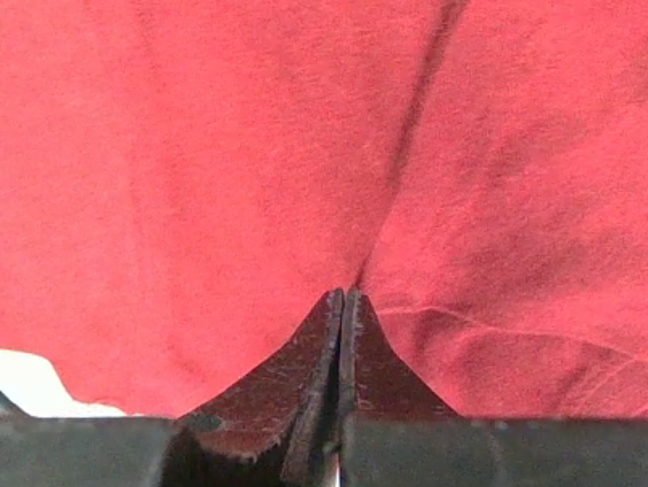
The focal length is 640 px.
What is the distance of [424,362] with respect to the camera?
0.634 feet

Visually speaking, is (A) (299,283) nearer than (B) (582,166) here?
No

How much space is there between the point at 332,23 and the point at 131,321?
0.372 ft

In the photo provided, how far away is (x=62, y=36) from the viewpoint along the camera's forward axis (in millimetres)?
139

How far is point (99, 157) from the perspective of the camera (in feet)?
0.518

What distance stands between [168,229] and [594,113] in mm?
108

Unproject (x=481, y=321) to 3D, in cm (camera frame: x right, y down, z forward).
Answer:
(4.4, 2.2, 17.6)

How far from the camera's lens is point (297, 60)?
0.135 metres

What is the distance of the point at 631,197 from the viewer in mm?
145

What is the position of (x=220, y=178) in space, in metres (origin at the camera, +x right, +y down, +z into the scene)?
(-0.025, -0.016, 0.157)

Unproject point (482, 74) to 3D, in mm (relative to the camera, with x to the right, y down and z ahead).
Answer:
(33, -35, 130)

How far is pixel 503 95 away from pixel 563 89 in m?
0.013

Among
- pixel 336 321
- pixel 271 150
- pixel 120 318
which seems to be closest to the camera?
pixel 336 321

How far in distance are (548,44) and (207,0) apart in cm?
7.0

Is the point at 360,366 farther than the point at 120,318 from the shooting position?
No

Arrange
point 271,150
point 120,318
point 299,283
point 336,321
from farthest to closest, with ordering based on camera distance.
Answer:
point 120,318 → point 299,283 → point 271,150 → point 336,321

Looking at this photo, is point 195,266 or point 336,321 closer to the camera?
point 336,321

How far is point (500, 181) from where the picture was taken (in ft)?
0.481

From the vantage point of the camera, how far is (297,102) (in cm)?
14.1

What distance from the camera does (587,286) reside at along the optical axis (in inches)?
6.45

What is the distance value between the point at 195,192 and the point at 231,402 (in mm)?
84

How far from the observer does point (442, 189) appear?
15.0cm

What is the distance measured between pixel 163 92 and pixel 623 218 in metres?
0.112
